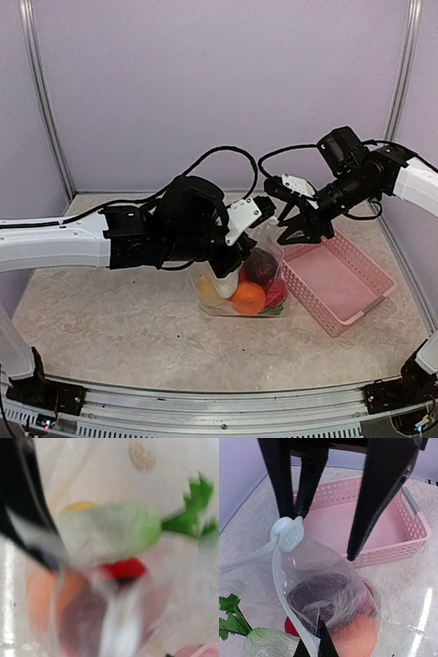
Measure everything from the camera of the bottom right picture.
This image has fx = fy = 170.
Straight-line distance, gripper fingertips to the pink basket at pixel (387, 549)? 223 mm
